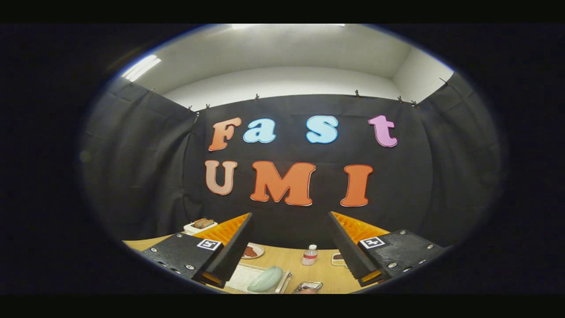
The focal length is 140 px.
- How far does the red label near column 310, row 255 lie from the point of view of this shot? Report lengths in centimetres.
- I'd estimate 54.2 centimetres.
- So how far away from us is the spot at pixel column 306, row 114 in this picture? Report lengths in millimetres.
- Roughly 880 millimetres.
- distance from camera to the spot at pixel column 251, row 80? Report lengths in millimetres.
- 1417 millimetres or so.
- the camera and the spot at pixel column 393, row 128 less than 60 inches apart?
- yes
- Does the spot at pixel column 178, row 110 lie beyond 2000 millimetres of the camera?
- no
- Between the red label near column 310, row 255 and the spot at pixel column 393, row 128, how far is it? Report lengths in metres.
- Somewhere around 0.987 metres.
